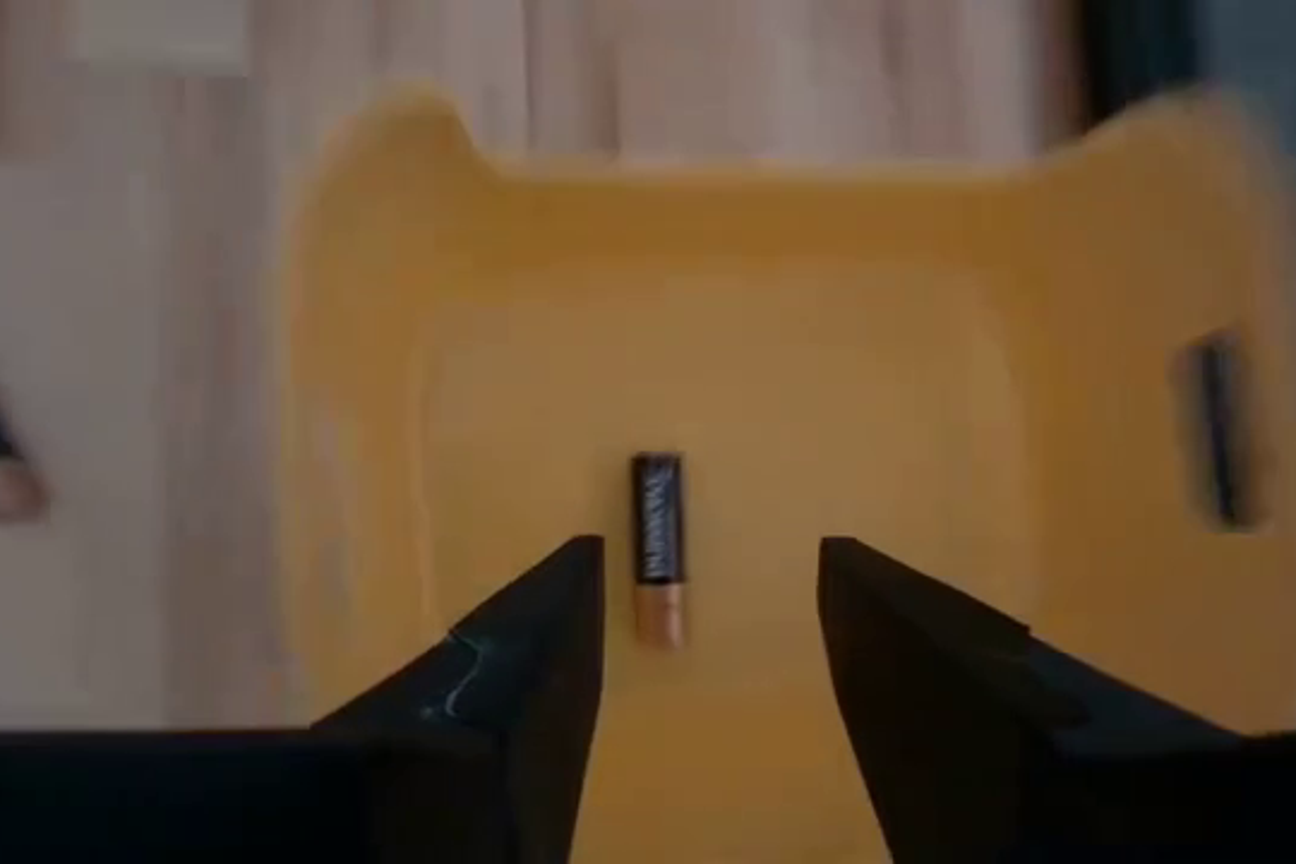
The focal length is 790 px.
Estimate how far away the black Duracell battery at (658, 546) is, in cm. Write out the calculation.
Real size ≈ 5.1 cm
Edges: (657, 454), (661, 646)
Size in the image = √((661 − 657)² + (646 − 454)²) = 192 px
Depth = focal length × real size ÷ size in the image = 790 × 5.1 ÷ 192 = 21.0 cm
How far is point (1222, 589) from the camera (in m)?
0.177
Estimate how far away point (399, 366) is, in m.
0.205
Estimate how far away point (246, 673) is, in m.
0.193
